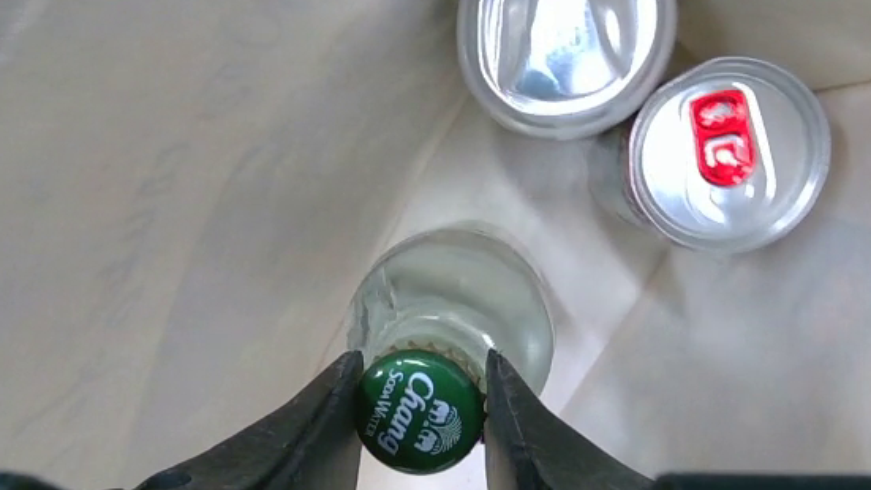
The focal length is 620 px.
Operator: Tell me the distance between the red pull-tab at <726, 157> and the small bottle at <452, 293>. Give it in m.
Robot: About 0.082 meters.
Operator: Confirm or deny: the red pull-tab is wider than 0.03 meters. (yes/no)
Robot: No.
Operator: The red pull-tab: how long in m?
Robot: About 0.025 meters.
